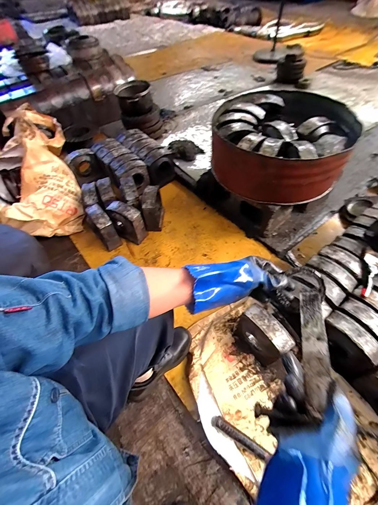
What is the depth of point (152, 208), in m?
1.090
